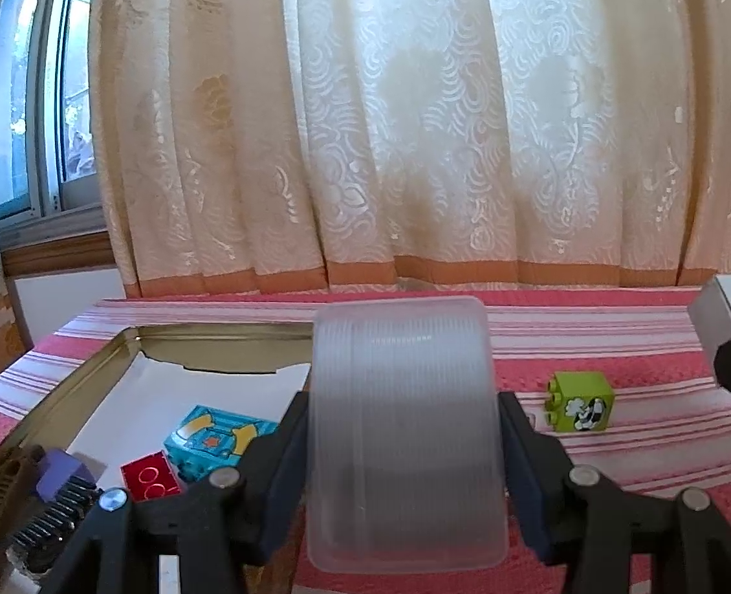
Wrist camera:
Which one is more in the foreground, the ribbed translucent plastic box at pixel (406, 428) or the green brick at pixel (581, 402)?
ribbed translucent plastic box
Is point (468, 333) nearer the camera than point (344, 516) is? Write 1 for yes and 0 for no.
0
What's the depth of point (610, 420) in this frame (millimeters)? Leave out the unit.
233
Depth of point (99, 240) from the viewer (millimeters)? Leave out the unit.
579
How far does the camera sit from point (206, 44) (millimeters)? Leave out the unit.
395
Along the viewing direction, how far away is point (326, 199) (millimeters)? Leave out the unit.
460
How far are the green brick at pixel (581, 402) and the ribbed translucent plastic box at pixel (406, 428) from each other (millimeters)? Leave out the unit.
181
